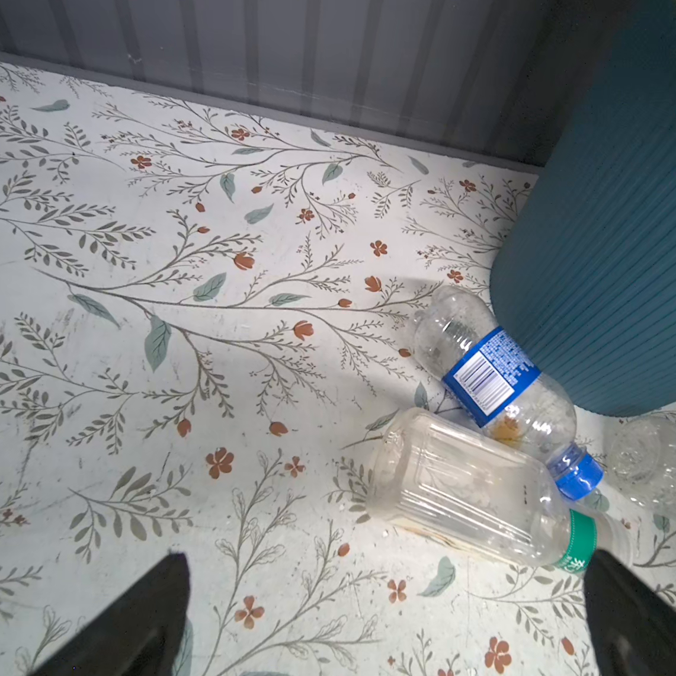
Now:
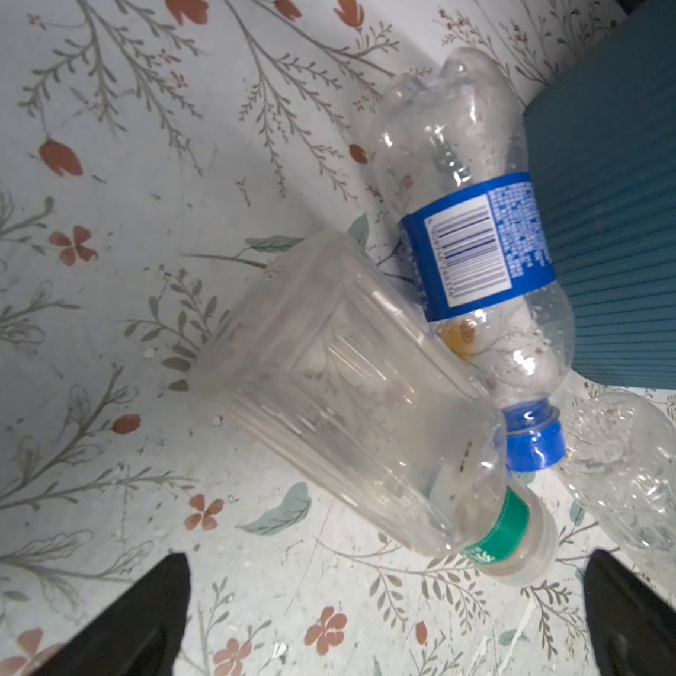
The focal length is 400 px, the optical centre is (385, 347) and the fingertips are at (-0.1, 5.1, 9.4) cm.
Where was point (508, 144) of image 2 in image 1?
[481, 316]
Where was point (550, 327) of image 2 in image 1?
[553, 401]
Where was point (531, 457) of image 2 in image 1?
[580, 485]
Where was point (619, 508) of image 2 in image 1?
[669, 499]
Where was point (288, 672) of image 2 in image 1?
out of view
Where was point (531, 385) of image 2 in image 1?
[560, 439]
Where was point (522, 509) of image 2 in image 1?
[588, 520]
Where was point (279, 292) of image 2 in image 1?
[393, 449]
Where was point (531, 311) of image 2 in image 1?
[535, 398]
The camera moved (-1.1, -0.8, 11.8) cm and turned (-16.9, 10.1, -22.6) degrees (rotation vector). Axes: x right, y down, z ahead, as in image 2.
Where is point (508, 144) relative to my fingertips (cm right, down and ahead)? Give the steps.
In image 1: (481, 316)
Lens distortion: small, but non-square pixels can throw off triangulation
Depth by eye ≈ 15.3 cm
Right of the camera ≈ 4.7 cm
Down from the camera ≈ -7.2 cm
Offset = (right, down, depth) − fingertips = (4.7, -7.2, 15.3) − (-0.1, 5.1, 9.4) = (4.8, -12.3, 5.9) cm
Between the fingers? no
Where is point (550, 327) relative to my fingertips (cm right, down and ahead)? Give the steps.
In image 1: (553, 401)
Lens distortion: small
With the camera's turn undone = (553, 401) rotated by (16.9, -10.1, 22.6) degrees = (466, 329)
Parallax in x = 466 − 550 = -84 px
Pixels from centre = 466 − 385 = 81 px
Depth = (focal length × move right − pixels from centre × move ahead) / parallax = (400 × (-1.1) − 81 × 11.8) / (-84) = (-440 − 955.8) / (-84) = -1395.8 / (-84) = 16.6 cm
Right of the camera = (x − centre x) × depth / focal length = (550 − 385) × 16.6 / 400 = 6.8 cm
Down from the camera = (y − centre y) × depth / focal length = (327 − 347) × 16.6 / 400 = -0.8 cm
Offset = (right, down, depth) − fingertips = (6.8, -0.8, 16.6) − (-0.1, 5.1, 9.4) = (6.9, -5.9, 7.2) cm
Between the fingers? no
